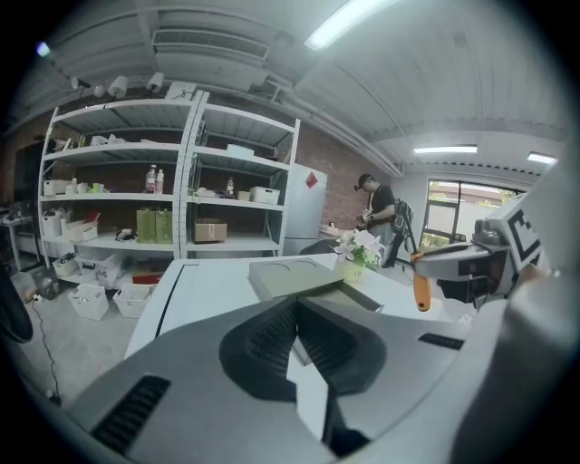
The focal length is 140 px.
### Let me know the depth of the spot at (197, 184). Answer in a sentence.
Relative to the camera, the spot at (197, 184) sits at a depth of 139.3 centimeters.

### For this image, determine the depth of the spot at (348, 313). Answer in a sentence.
The distance from the camera to the spot at (348, 313) is 7.7 centimeters.

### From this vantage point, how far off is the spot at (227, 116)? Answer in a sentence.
The camera is separated from the spot at (227, 116) by 100.1 centimeters.

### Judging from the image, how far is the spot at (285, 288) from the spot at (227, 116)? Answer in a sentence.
Measured point to point, the spot at (285, 288) and the spot at (227, 116) are 153.6 centimeters apart.

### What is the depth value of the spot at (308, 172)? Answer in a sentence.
From the lens, the spot at (308, 172) is about 149.0 centimeters away.

